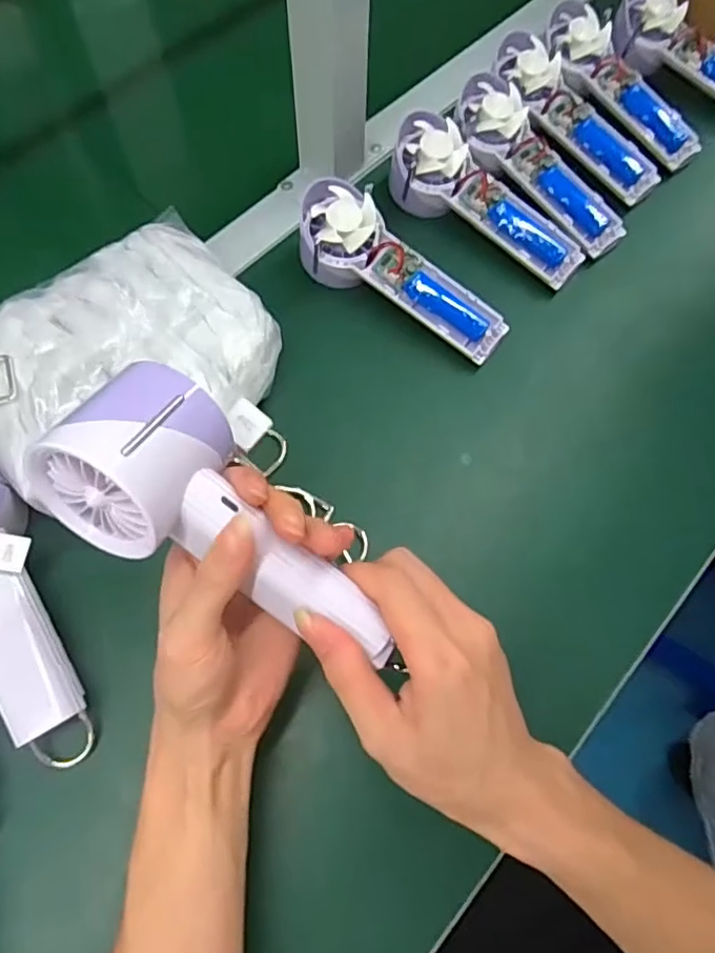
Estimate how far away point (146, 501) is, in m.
0.24
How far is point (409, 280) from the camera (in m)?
0.45
